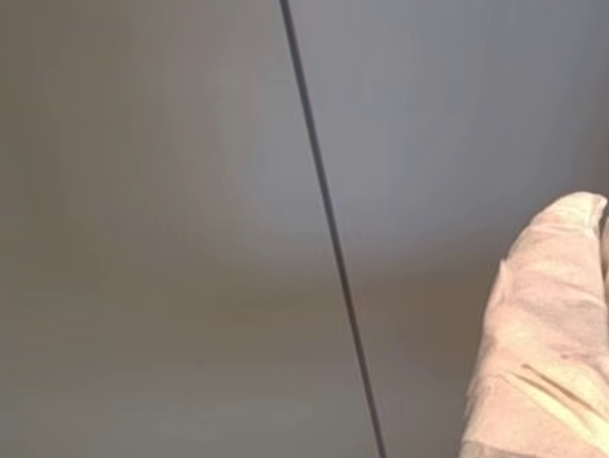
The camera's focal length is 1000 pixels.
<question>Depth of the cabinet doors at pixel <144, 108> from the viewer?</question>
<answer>Roughly 58.1 centimeters.</answer>
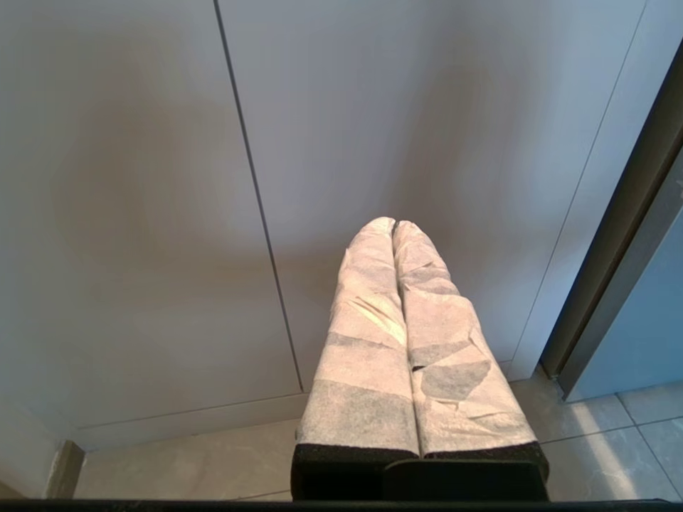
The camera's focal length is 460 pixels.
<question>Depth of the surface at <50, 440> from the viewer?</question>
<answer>Roughly 89.3 centimeters.</answer>
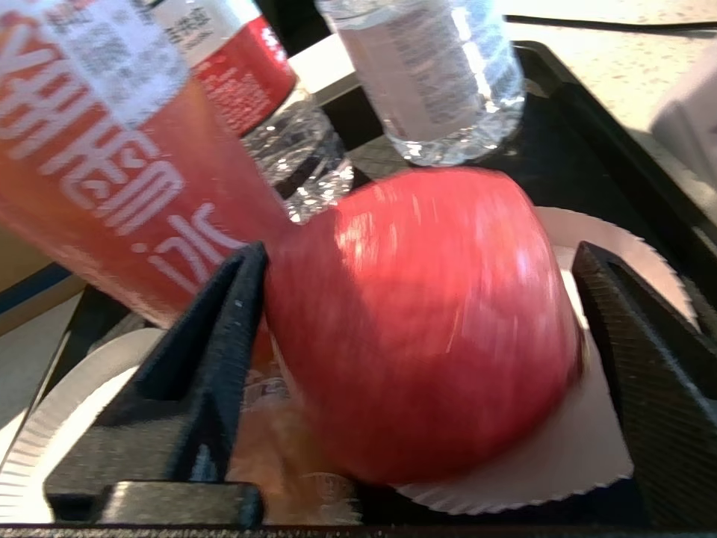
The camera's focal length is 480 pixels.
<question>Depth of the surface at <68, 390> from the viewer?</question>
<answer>Roughly 26.9 centimeters.</answer>
